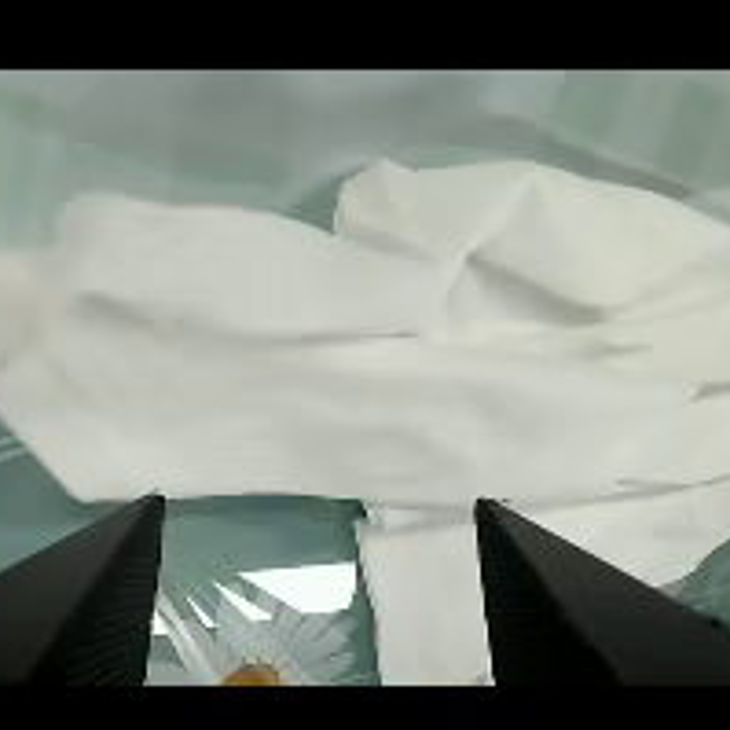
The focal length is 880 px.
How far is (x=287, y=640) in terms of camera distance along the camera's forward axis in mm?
357

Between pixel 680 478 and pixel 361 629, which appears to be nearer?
pixel 361 629

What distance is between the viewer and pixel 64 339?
0.249m

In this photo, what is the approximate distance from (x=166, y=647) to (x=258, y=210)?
0.526ft

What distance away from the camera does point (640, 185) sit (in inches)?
16.01

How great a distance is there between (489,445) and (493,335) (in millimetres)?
56

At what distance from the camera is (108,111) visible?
0.236m

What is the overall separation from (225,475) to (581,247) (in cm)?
19.2

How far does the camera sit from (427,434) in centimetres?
37.0

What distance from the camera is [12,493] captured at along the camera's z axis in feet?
0.833

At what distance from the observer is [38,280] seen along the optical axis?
238 millimetres

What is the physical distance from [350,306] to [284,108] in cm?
7.6

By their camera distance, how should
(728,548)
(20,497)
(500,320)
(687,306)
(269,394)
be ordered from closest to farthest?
(20,497)
(269,394)
(500,320)
(687,306)
(728,548)

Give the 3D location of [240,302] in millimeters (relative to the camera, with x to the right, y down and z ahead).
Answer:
(-40, -20, 284)

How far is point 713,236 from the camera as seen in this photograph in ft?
1.529

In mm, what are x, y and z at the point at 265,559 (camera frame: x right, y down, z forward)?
(-38, 74, 332)

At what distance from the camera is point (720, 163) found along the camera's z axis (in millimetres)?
444

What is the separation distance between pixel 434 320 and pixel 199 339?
0.348 ft

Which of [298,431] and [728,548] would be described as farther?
[728,548]

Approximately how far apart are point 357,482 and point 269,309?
9.2cm

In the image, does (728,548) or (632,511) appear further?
(728,548)

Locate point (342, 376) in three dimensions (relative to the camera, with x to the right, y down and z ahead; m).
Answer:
(-0.008, 0.004, 0.326)

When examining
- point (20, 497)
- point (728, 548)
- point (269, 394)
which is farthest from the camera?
point (728, 548)
